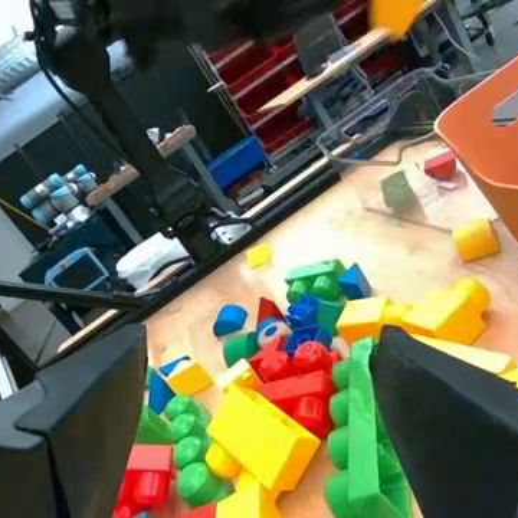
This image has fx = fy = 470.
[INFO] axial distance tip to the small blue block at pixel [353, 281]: 30 centimeters
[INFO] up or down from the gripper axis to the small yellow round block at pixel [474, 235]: down
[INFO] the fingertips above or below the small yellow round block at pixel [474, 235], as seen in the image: below
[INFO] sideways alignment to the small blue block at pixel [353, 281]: right: 11 centimeters
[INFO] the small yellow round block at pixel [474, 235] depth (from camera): 39 centimeters
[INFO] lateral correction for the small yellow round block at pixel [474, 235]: right
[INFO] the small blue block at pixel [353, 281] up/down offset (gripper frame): down: 11 centimeters
